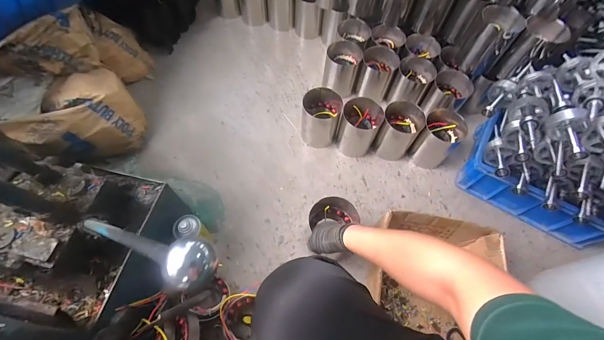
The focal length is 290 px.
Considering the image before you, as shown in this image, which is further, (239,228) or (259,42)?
(259,42)

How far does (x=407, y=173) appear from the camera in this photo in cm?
95.7

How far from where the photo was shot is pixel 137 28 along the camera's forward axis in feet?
3.460

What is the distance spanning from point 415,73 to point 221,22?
0.848 meters

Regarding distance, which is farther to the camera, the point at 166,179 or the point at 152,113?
the point at 152,113

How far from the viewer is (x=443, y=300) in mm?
392

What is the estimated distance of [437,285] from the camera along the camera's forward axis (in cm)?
39.7

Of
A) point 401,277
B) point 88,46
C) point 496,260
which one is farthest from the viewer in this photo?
point 88,46

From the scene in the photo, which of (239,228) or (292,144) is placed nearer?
(239,228)

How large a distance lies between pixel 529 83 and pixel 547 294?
0.515m

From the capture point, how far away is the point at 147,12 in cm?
100.1

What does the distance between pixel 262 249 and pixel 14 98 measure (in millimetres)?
749

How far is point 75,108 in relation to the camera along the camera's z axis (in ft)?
2.572

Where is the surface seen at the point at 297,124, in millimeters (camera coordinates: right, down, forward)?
(-16, -159, 1028)

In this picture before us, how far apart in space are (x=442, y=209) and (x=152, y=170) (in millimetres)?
903

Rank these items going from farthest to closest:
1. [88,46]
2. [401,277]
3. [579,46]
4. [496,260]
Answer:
[579,46], [88,46], [496,260], [401,277]

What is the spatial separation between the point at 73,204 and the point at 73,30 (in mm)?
572

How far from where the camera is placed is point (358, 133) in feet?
2.832

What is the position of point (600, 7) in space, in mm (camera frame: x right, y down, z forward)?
(1030, -563, 1018)

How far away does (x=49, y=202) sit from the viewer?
457 mm

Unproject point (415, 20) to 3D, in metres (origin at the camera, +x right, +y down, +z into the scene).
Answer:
(0.400, -0.527, 1.038)

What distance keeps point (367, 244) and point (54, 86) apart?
0.912m

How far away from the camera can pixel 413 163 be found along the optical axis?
97.5 centimetres
